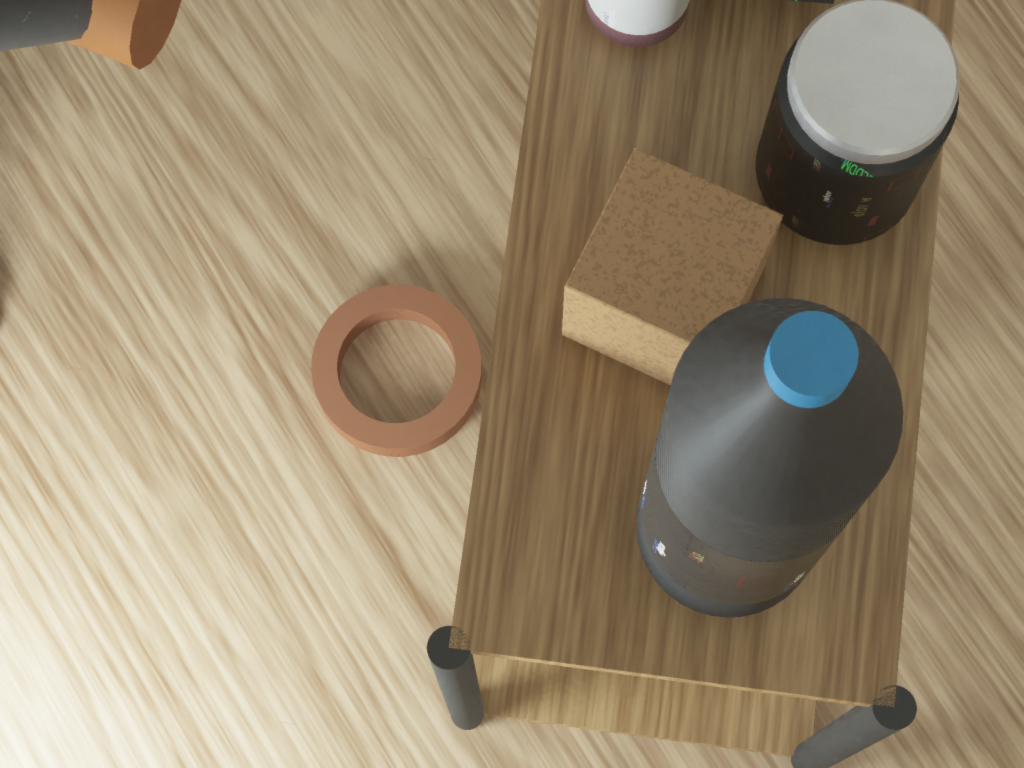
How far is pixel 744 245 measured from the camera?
0.942 meters

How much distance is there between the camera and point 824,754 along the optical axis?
3.753 feet

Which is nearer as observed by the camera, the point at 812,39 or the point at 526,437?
the point at 812,39

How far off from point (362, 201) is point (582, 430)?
1.348 ft

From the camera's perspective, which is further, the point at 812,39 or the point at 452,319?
the point at 452,319

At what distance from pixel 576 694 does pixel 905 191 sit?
440 millimetres

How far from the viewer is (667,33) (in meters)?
1.049

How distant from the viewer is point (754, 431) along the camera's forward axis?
2.376 ft

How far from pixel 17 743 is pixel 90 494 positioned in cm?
16.2

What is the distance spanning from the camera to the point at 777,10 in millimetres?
1060

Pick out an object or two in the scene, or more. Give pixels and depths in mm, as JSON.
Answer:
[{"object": "jar", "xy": [857, 120], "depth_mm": 913}]

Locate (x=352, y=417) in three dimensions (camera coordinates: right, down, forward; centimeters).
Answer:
(-10.1, 2.1, 130.1)

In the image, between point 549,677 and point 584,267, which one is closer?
point 584,267

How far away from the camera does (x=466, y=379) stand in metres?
1.307

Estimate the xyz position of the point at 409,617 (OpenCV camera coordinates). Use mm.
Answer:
(-65, 147, 1292)

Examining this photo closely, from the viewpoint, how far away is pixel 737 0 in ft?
3.482

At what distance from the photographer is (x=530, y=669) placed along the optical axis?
1.271 meters

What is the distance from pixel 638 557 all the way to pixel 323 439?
0.385m
